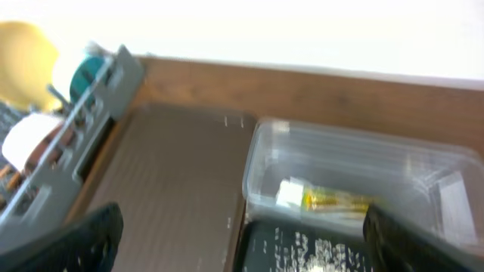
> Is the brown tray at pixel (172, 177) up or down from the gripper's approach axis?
down
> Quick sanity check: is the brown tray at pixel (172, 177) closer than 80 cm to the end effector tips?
yes
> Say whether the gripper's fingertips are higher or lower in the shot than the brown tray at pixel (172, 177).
lower
